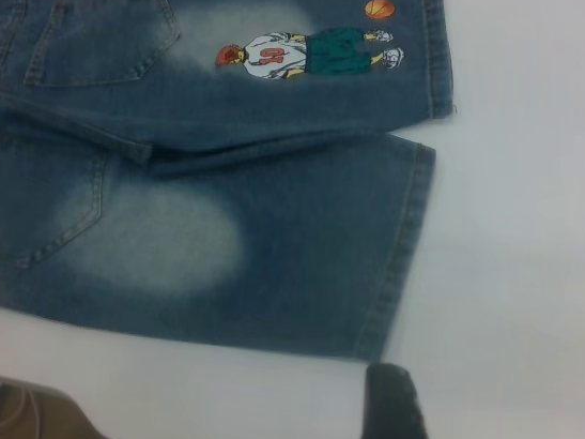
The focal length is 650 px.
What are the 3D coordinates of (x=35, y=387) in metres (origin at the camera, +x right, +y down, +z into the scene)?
(-0.173, 0.113, 0.439)

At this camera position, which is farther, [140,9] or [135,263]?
[140,9]

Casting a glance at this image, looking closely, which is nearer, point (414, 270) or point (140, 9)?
point (414, 270)

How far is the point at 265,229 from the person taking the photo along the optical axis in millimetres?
481

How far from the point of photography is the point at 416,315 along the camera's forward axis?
1.417 ft

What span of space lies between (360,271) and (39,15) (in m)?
0.427

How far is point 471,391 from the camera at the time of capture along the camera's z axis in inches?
15.78

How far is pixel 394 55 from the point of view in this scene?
56.4 centimetres

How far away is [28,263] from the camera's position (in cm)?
48.8

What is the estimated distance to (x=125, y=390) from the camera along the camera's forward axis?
1.401 ft

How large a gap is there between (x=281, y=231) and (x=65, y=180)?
18.6 cm

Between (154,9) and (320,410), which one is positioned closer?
(320,410)

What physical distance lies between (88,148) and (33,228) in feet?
0.265

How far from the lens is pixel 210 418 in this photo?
0.410m

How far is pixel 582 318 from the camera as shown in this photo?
1.372ft

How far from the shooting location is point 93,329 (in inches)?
17.91

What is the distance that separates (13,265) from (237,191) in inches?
6.96

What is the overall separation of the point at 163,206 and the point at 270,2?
0.795 ft

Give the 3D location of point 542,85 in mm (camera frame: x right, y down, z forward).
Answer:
(199, -107, 527)

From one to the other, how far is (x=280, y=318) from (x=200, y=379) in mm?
66

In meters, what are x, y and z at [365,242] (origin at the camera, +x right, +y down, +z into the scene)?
(0.052, 0.017, 0.466)
